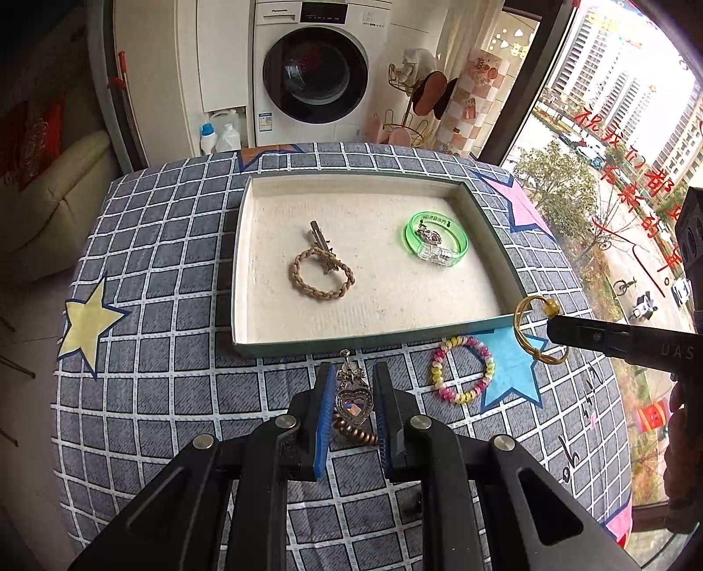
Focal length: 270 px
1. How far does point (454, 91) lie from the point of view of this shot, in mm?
762 mm
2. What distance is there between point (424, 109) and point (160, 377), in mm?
1278 mm
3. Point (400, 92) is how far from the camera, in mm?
1044 mm
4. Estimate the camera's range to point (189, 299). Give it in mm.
230 mm
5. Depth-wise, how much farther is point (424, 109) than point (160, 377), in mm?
762 mm
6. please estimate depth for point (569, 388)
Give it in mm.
240 mm
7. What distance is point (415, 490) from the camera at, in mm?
178 mm
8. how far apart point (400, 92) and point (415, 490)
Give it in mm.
1477 mm
